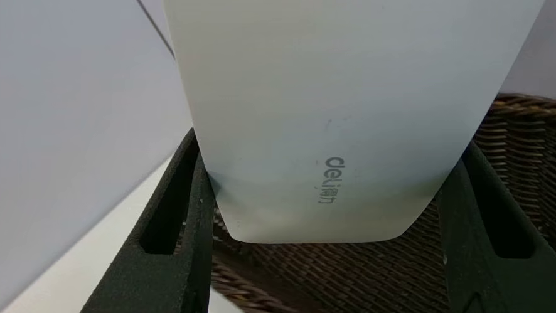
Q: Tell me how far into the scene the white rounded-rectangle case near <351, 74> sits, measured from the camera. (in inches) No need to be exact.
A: Around 3 inches
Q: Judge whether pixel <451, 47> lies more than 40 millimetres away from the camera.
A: Yes
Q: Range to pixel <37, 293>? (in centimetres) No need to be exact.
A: Around 49 centimetres
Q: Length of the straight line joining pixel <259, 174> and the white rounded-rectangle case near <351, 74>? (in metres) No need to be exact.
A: Around 0.04 metres
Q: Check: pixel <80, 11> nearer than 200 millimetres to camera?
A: No
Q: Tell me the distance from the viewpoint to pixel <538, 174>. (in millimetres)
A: Around 266 millimetres
